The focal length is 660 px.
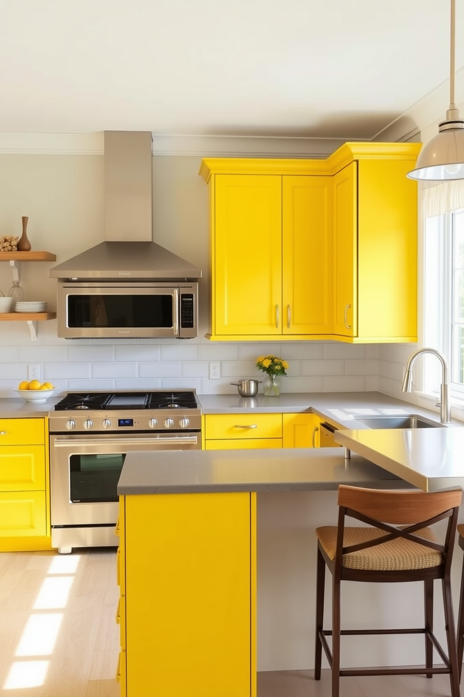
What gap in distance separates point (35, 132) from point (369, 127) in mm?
2141

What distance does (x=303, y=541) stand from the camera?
237 centimetres

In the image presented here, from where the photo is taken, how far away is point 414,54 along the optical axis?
9.80 feet

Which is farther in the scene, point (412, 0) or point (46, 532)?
point (46, 532)

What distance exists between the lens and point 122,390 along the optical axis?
174 inches

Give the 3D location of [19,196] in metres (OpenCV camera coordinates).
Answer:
(-1.40, -1.00, 4.32)

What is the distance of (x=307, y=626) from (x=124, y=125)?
3091 mm

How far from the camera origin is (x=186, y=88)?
3.42 meters

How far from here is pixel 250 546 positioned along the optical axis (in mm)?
2055

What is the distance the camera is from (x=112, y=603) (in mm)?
3242

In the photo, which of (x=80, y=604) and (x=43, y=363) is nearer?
(x=80, y=604)

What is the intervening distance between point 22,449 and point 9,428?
0.47 feet

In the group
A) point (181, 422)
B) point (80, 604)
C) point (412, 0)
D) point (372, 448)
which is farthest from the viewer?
point (181, 422)

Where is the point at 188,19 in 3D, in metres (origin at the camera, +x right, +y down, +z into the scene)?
(-0.17, -1.31, 2.62)

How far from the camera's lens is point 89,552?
396 cm

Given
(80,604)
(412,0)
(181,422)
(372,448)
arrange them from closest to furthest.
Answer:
(372,448)
(412,0)
(80,604)
(181,422)

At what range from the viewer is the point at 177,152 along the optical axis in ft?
14.4

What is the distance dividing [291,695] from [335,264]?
8.43 feet

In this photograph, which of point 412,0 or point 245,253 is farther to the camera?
point 245,253

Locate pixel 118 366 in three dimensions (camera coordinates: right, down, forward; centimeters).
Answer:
(-77, 12, 443)

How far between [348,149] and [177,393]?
6.11ft

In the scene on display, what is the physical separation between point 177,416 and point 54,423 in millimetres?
717

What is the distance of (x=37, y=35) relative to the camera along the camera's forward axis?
9.05ft
